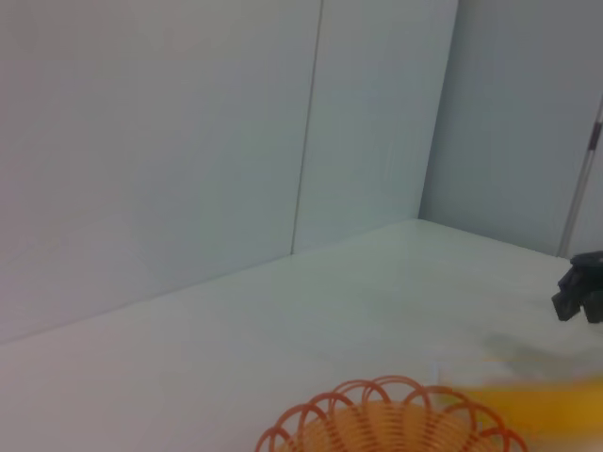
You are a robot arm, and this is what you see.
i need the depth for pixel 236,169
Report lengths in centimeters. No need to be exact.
62 centimetres
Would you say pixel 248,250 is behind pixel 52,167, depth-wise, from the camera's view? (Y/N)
Y
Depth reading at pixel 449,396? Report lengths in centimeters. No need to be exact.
40 centimetres
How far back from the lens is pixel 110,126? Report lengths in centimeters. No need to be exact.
48 centimetres
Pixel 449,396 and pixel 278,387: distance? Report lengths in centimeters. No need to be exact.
13 centimetres
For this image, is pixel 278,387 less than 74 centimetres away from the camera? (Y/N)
Y
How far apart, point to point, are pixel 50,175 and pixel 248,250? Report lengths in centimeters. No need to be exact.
27 centimetres
